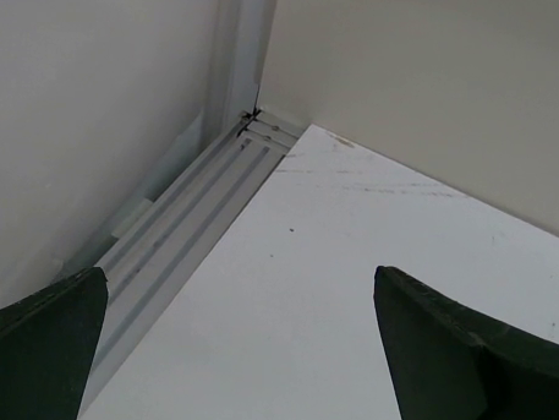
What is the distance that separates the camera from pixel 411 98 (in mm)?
631

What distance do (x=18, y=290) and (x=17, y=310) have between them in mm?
428

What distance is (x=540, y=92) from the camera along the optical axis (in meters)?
0.56

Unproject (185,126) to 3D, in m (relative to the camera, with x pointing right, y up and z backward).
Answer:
(-0.145, 0.127, -0.730)

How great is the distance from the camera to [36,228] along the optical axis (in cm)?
45.6

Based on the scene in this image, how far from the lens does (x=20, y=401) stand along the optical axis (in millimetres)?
91

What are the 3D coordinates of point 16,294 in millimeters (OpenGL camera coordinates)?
(-269, -86, -471)

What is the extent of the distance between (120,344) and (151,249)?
124 mm

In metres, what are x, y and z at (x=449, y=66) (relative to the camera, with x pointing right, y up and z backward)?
(0.203, 0.171, -0.586)

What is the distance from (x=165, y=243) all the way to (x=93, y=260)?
0.415 feet

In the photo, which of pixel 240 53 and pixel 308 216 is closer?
pixel 308 216

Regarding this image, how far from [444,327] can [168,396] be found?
36.8 cm

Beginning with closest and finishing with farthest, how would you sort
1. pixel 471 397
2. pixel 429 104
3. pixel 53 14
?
pixel 471 397 → pixel 53 14 → pixel 429 104

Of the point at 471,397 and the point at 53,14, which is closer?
the point at 471,397

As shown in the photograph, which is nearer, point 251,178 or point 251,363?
point 251,363

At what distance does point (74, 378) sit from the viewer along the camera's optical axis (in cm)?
11.8

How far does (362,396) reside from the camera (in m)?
0.45

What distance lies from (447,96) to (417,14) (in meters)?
0.11

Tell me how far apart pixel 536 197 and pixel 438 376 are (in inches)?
24.75

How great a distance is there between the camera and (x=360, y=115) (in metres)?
0.68

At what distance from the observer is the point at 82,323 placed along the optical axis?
125 millimetres

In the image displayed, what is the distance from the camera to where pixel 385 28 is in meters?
0.59

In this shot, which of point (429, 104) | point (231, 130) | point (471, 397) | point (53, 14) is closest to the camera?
point (471, 397)
